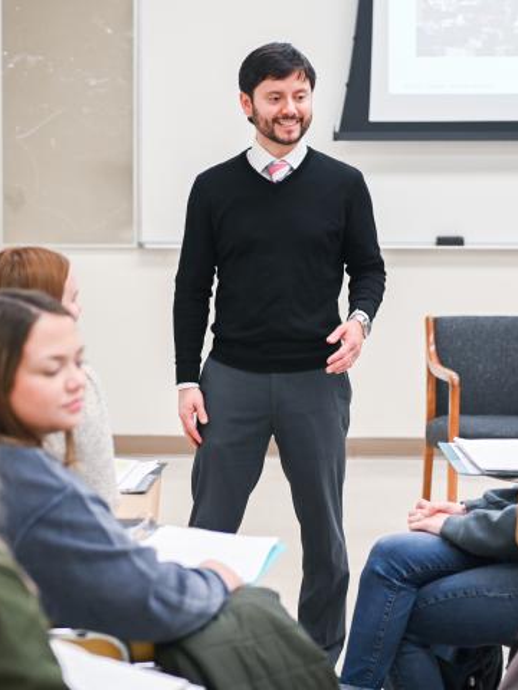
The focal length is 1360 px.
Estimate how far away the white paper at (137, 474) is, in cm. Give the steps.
Edge pixels: (115, 464), (165, 465)
Physical span ≈ 11.1 cm
Span in pixels = √((165 - 115)² + (465 - 464)²) = 50 px
Distance from the camera = focal length · physical span / span in pixels = 1360 · 11.1 / 50 = 301.9 cm
